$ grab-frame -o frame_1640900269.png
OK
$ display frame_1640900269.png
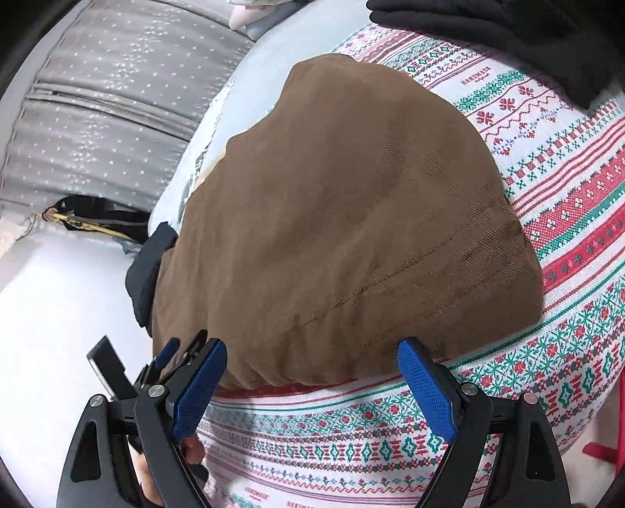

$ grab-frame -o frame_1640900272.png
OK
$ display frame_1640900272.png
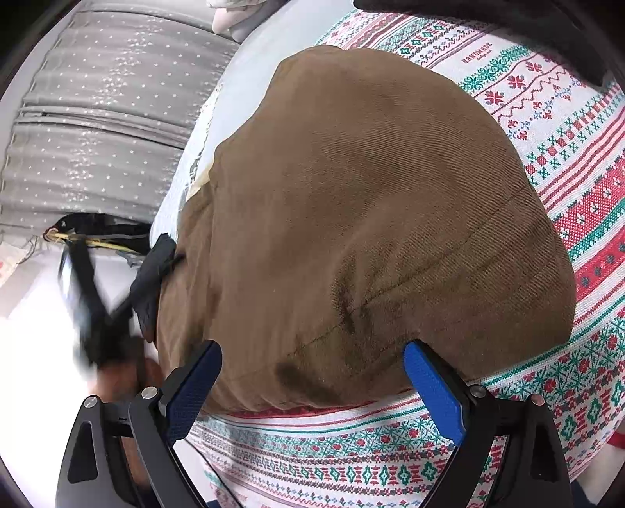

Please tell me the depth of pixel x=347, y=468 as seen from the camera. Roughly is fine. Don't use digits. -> One hundred sixty-eight millimetres
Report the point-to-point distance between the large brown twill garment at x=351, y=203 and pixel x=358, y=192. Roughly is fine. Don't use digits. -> Eight millimetres
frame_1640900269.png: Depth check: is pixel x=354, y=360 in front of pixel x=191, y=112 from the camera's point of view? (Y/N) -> Y
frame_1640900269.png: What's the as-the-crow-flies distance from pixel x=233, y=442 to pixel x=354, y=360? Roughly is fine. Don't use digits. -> Two hundred ninety-two millimetres
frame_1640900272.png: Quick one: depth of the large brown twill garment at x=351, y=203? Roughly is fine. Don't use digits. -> One hundred thirty-eight millimetres
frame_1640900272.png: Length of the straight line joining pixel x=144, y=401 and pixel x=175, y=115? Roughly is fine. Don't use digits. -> Two thousand five hundred twenty-nine millimetres
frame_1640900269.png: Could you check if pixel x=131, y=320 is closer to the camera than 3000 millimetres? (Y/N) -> Y
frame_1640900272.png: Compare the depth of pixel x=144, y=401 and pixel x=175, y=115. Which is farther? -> Pixel x=175, y=115
